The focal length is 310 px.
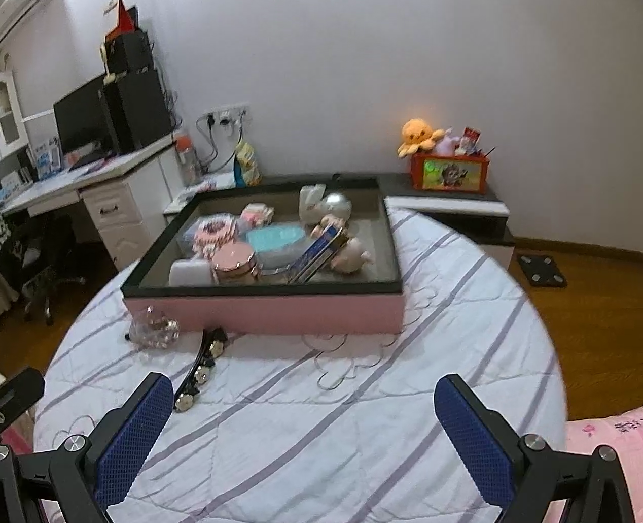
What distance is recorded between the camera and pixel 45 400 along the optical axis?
20.9cm

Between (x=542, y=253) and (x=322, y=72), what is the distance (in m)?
1.471

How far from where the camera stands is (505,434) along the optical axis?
0.066 meters

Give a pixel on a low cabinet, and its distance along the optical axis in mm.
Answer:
(450, 209), 1099 mm

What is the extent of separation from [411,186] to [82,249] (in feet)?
7.686

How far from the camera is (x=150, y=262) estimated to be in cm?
32.8

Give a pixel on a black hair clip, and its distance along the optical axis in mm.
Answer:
[202,369], 241 mm

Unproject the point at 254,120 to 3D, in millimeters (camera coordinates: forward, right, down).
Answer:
(1352, -303, -673)

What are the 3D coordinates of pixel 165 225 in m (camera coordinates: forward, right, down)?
(1.279, -0.698, -0.172)

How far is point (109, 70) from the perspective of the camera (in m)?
0.939

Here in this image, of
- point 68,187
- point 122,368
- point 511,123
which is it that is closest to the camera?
point 122,368

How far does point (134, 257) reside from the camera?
1238 millimetres

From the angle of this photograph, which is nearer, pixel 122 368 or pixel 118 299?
pixel 122 368

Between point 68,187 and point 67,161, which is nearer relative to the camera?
point 68,187

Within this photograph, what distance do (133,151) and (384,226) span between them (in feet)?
4.158

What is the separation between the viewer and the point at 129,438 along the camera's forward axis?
6.5 centimetres

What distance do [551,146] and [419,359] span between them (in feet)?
5.172

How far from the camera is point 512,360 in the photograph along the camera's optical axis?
0.740ft

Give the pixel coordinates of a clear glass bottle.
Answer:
(154, 330)

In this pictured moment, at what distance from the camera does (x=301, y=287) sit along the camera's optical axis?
9.86 inches

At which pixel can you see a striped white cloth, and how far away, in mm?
(333, 448), 188 mm
